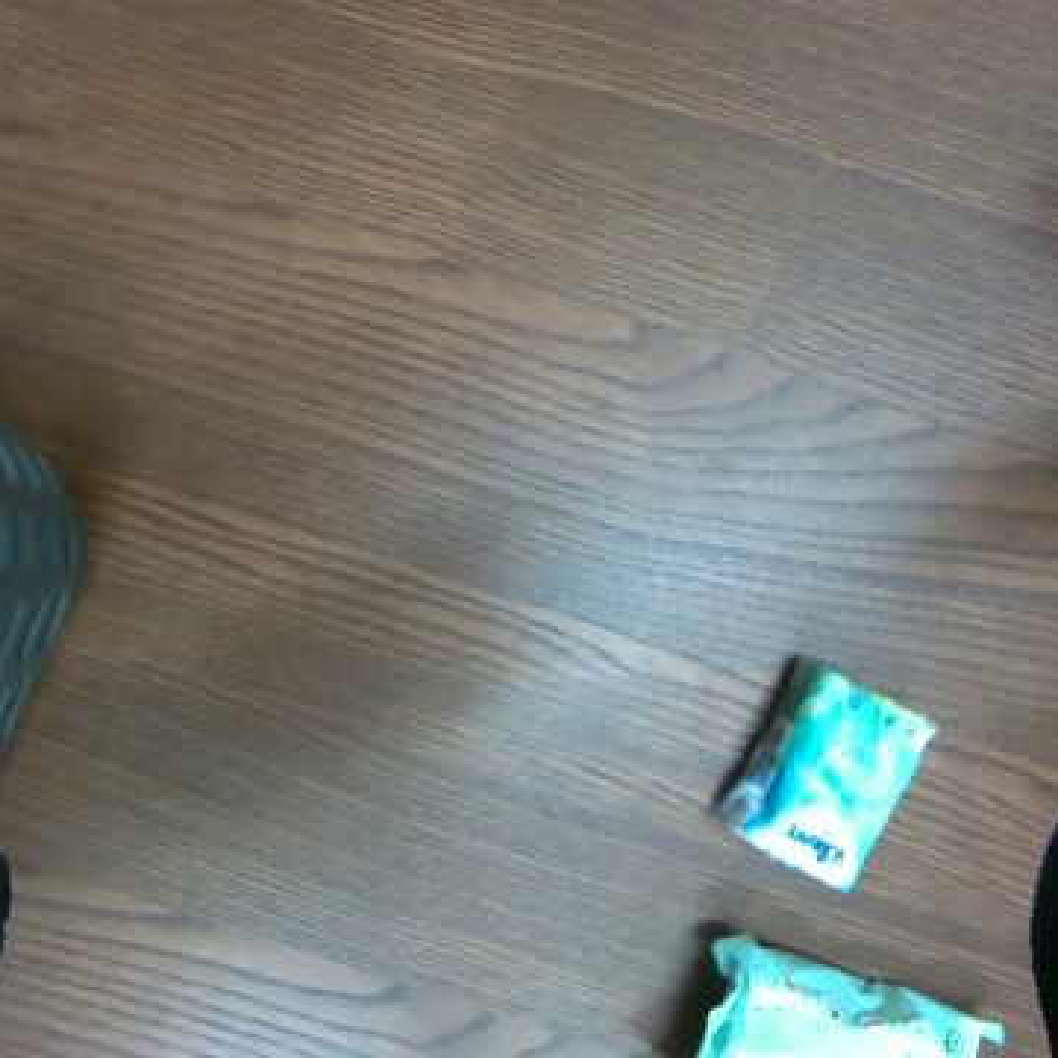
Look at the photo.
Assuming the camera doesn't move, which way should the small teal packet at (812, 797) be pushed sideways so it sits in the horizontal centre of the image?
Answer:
Left.
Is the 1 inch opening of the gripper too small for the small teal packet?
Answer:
Yes.
